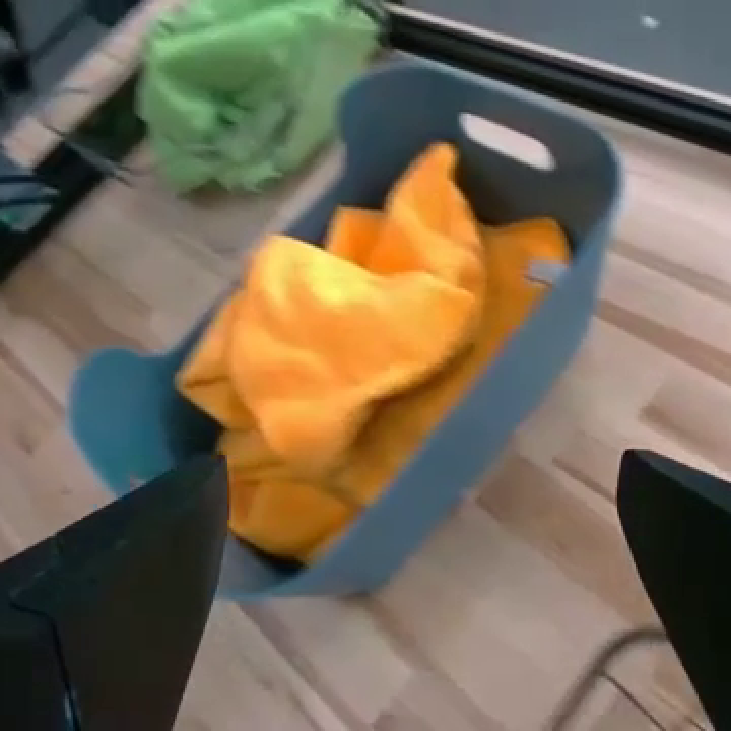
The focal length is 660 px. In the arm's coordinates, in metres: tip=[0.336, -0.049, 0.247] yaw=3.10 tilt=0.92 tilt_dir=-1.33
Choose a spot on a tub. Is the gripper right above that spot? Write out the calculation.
Tub: pixel (419, 488)
Spot straight below the gripper: (576, 648)
Offset right in the image ≈ -0.051 m
Offset up in the image ≈ 0.059 m
Image right, in the arm's axes = (cos(yaw), sin(yaw)) = (cos(3.10), sin(3.10)) = (-0.999, 0.042)
Image up, in the arm's axes = (-sin(yaw), cos(yaw)) = (-0.042, -0.999)
Move = offset right * image right + offset up * image up = -0.051 * (-0.999, 0.042) + 0.059 * (-0.042, -0.999) = (0.048, -0.061) m
New position = tip + move = (0.336, -0.049) + (0.048, -0.061) = (0.384, -0.110) m
Distance to move = sqrt(0.048^2 + (-0.061)^2) = 0.078 m
Lined up (within 0.02 m)? 0.078 >= 0.02, so no
